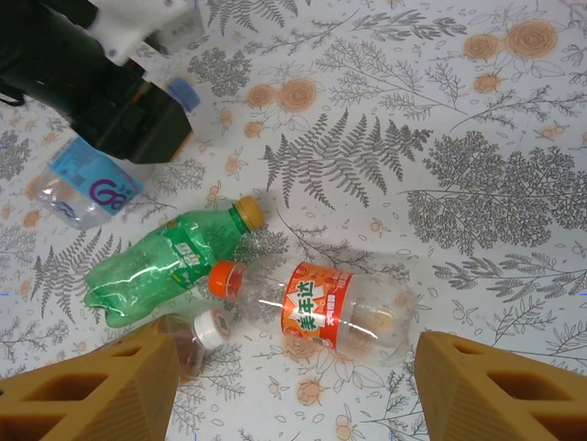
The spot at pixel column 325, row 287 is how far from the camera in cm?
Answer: Approx. 25.1 cm.
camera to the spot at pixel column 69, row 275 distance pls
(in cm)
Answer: Approx. 38.6 cm.
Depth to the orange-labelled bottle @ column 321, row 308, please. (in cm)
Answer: Approx. 24.5 cm.
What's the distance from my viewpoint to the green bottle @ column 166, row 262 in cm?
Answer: Approx. 29.3 cm.
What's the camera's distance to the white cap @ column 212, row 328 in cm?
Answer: Approx. 28.2 cm.
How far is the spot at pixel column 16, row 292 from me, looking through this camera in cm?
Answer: Approx. 39.9 cm.
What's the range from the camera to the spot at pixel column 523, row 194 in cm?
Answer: Approx. 28.6 cm.
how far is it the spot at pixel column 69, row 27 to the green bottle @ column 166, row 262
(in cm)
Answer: Approx. 17.3 cm.
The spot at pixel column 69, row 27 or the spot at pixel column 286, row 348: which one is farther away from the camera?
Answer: The spot at pixel column 286, row 348.
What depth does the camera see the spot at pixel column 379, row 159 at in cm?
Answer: Approx. 32.6 cm.
